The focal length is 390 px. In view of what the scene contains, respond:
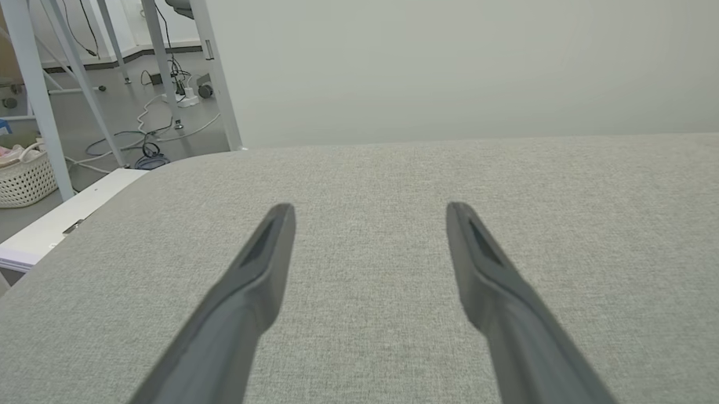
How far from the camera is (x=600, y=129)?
687 mm

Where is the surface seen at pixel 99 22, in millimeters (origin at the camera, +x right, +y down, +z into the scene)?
(-1619, -1122, 2273)

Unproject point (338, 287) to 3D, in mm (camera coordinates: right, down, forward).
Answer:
(-15, 61, 275)

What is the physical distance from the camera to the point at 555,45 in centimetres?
61.4

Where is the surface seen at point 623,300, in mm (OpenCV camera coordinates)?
(169, 63, 244)

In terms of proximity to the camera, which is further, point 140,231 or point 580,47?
point 580,47

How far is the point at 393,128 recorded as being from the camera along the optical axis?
0.732m

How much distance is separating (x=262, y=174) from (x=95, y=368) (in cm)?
24.3

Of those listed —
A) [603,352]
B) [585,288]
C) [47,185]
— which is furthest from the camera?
[47,185]

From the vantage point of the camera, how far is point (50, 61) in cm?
251.4

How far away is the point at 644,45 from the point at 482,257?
0.720 m

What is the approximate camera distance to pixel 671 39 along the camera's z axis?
58.9cm

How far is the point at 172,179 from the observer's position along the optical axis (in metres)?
0.457

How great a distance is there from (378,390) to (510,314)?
0.166 m

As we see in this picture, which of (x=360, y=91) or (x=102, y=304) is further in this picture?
(x=360, y=91)

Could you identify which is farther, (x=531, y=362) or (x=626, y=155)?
(x=626, y=155)

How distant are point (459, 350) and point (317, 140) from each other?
596mm

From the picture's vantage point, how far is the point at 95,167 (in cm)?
139.8

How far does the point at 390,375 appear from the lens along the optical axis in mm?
221

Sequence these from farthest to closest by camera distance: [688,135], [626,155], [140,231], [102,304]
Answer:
1. [688,135]
2. [626,155]
3. [140,231]
4. [102,304]

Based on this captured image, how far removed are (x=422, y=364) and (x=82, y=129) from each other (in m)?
2.109

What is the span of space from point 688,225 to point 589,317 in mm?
139
